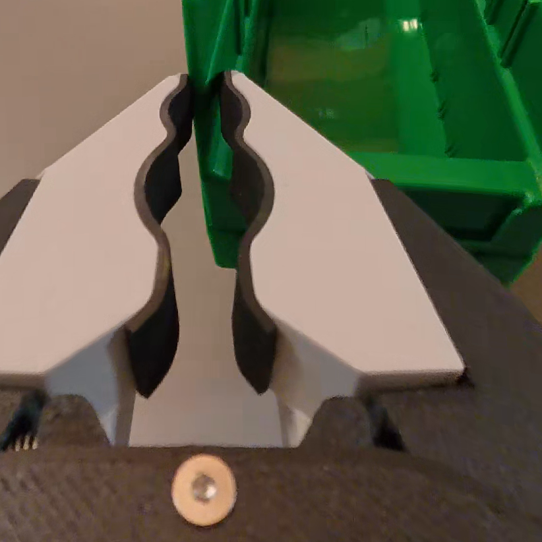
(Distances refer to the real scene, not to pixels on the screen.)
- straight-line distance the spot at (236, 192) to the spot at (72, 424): 6 centimetres.
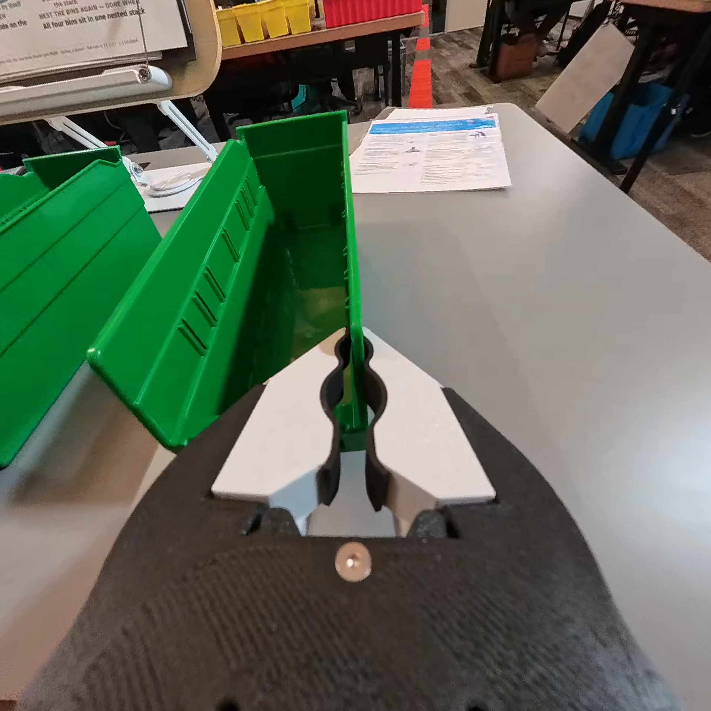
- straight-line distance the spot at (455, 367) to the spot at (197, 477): 18 centimetres.
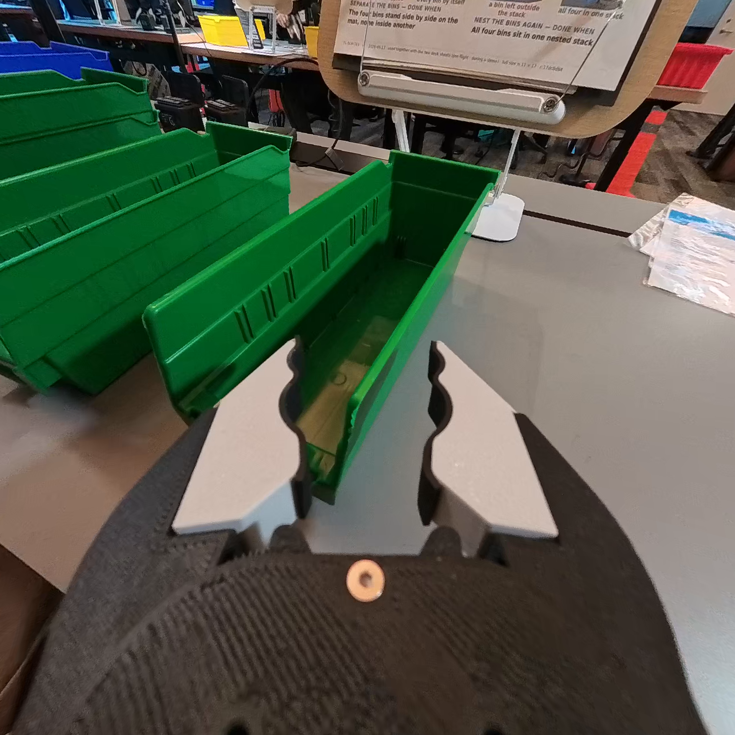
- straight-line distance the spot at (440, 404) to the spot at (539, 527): 5 centimetres.
